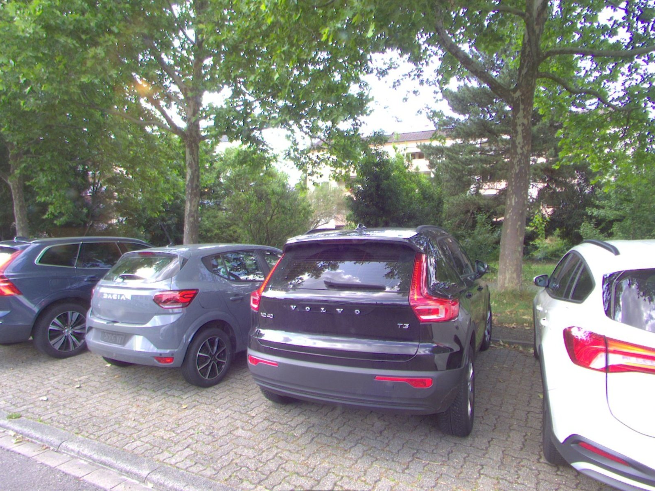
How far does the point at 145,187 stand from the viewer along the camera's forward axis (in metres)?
23.4

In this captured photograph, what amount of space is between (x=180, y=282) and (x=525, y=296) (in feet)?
23.3

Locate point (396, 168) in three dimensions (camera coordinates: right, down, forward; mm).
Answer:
(2767, -2934, 16137)

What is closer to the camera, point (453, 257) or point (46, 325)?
point (453, 257)

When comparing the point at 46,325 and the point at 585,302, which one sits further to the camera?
the point at 46,325

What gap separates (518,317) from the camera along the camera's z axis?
725 centimetres

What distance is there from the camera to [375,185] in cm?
1465

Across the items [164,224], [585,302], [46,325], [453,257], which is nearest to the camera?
[585,302]

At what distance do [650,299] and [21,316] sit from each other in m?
6.37

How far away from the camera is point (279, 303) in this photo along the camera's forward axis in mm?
3145

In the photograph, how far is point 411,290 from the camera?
8.99 feet

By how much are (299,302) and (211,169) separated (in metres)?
37.2

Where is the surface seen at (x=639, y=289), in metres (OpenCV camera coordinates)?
(1.62, 0.22, 2.12)

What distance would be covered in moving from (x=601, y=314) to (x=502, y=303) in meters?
6.37

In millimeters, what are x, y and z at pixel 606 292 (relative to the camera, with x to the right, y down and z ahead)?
(1555, 251, 2264)

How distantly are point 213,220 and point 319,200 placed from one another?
9.46 metres

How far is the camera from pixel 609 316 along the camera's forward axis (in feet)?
7.10

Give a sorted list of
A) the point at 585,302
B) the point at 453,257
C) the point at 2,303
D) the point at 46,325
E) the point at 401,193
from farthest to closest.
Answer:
the point at 401,193 → the point at 46,325 → the point at 2,303 → the point at 453,257 → the point at 585,302

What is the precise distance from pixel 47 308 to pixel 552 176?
25.3 meters

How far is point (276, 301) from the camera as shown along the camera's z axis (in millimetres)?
3100

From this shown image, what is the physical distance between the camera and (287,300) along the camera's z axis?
301cm

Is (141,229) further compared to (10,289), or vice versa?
(141,229)

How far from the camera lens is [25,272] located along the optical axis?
17.2ft
